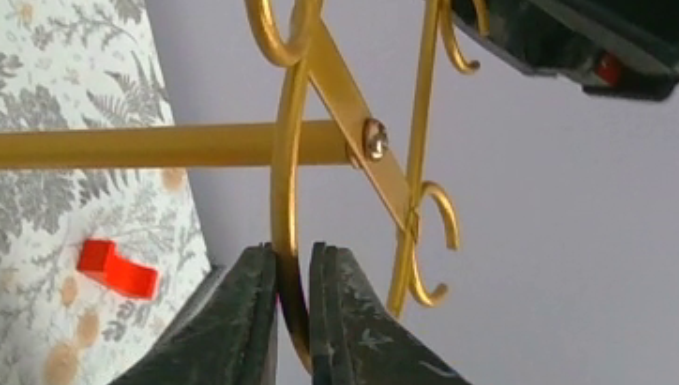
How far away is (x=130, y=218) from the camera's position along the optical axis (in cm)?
67.5

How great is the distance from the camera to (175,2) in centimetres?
70.4

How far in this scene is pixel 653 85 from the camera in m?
0.231

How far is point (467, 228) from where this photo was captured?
0.739 meters

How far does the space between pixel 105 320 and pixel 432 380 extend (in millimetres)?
599

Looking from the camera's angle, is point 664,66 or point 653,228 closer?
point 664,66

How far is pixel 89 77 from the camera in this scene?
618mm

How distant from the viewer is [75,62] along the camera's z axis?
0.601 meters

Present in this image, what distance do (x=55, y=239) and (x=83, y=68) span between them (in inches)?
5.23

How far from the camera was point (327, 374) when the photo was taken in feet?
0.284

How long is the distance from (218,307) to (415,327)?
71.8 centimetres

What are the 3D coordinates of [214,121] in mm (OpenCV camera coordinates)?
(-118, -68, 756)

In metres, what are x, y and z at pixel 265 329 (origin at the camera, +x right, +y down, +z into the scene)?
(-0.009, 0.017, 0.103)

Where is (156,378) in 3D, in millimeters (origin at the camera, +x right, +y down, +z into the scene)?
(-19, 19, 83)

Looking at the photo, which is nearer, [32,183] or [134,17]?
[32,183]

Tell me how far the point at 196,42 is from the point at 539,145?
12.34 inches

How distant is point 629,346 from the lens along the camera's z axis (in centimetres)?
75.0

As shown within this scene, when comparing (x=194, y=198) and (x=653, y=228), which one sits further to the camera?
(x=194, y=198)

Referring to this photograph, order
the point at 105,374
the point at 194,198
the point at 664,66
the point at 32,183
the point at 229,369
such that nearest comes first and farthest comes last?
the point at 229,369 < the point at 664,66 < the point at 32,183 < the point at 105,374 < the point at 194,198

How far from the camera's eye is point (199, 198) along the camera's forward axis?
2.605 feet

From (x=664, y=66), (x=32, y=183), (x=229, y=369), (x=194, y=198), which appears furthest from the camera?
(x=194, y=198)

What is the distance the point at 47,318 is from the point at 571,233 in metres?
0.436

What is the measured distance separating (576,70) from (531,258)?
0.507 metres
